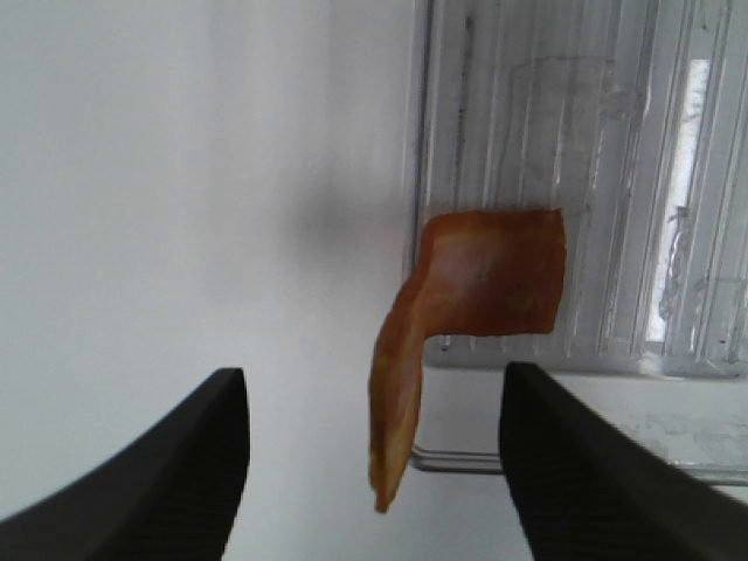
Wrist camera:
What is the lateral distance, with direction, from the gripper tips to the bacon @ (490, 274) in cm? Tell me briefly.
Something like 4 centimetres right.
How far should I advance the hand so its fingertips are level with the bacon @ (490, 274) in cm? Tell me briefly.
8 centimetres.
